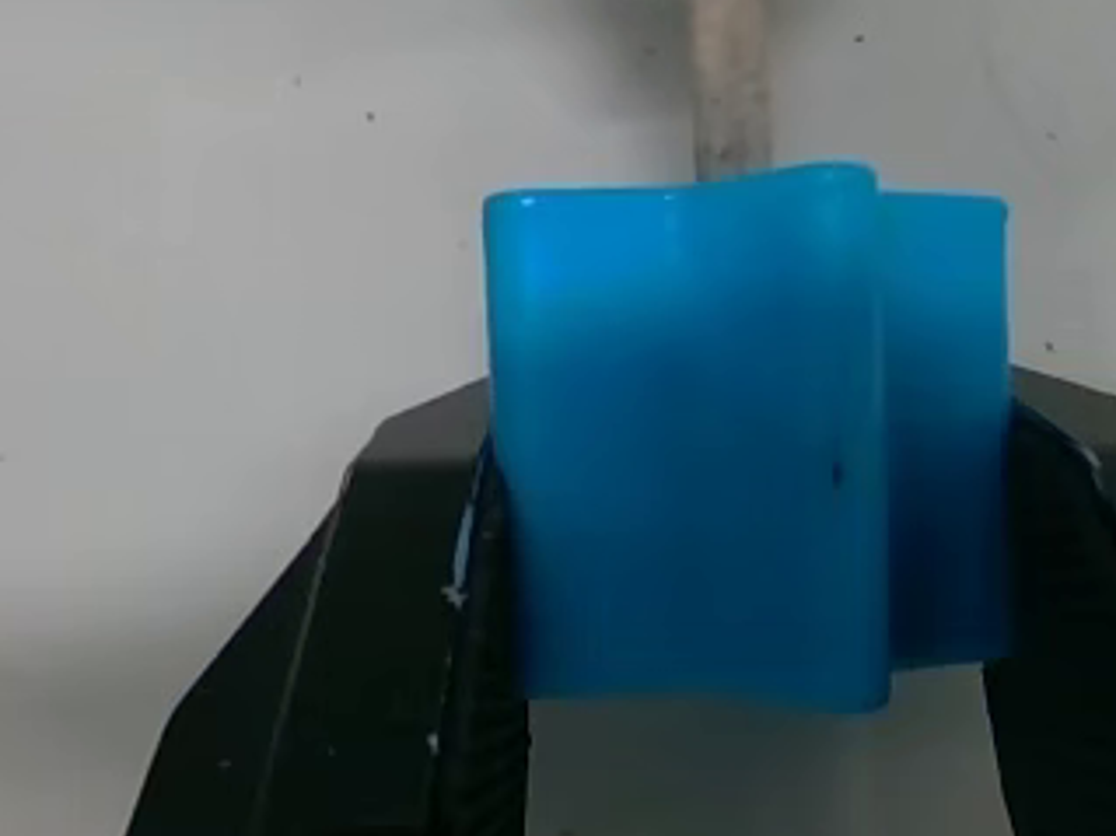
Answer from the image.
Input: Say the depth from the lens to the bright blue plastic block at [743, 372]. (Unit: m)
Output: 0.075 metres
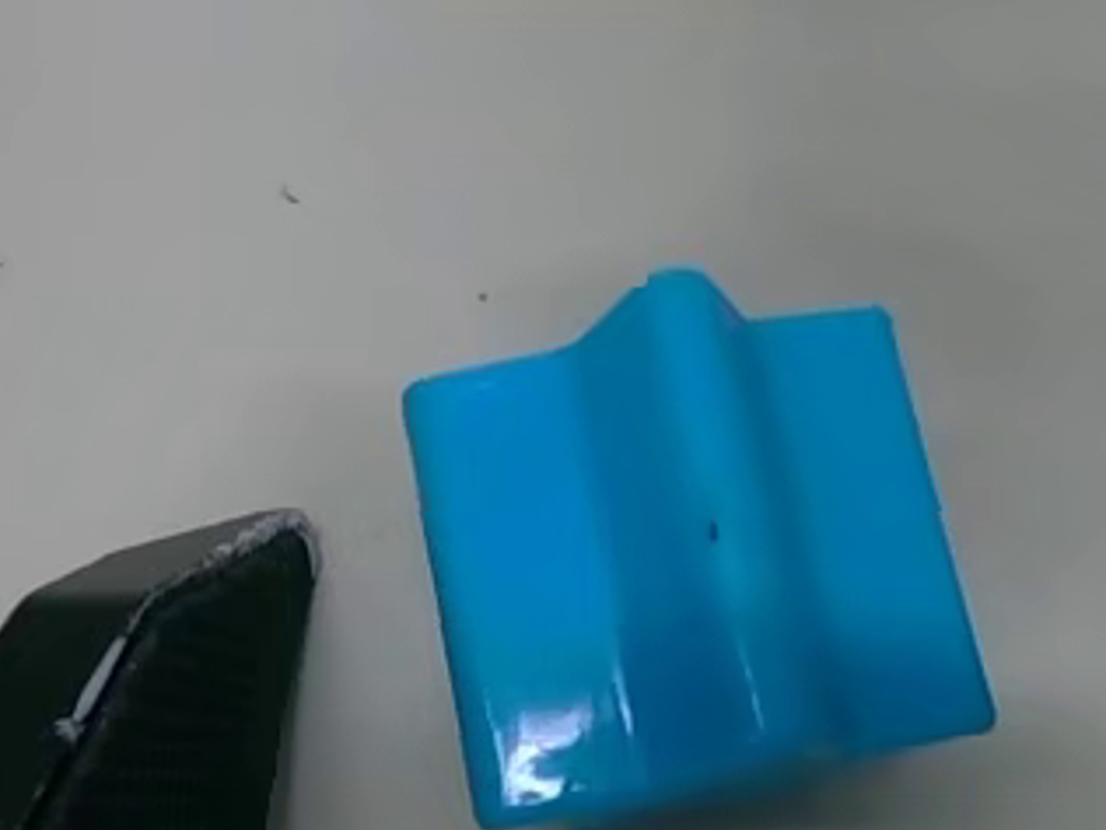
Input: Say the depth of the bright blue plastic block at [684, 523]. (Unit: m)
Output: 0.079 metres
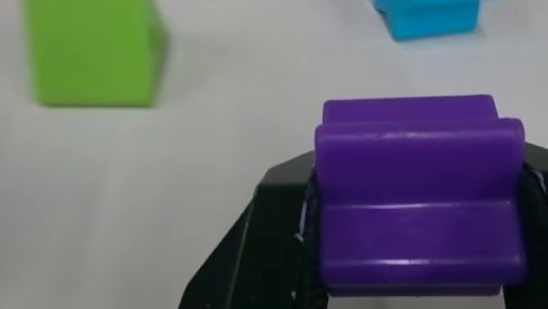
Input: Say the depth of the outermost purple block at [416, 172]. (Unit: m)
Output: 0.079 metres
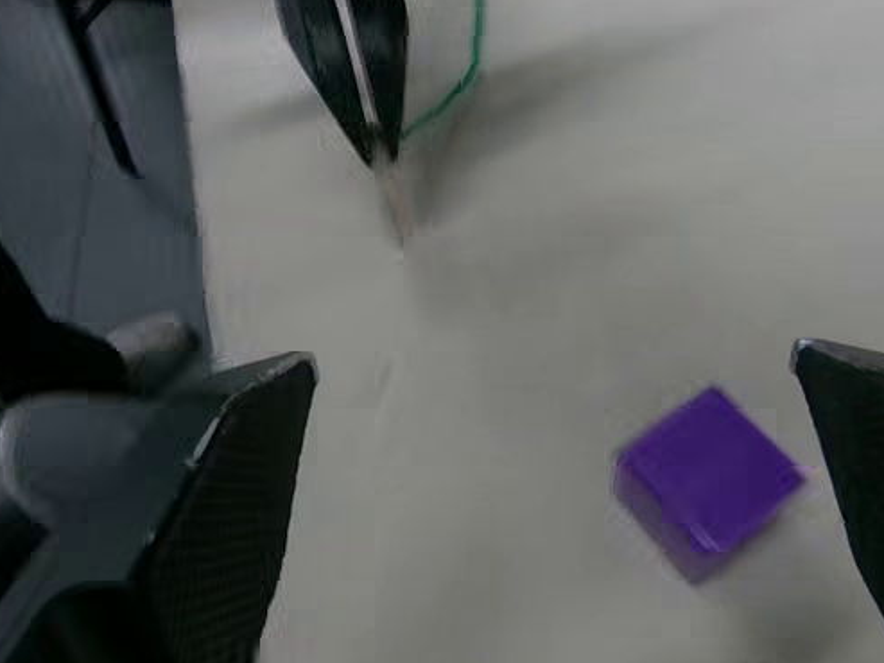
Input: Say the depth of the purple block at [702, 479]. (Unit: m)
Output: 0.146 metres
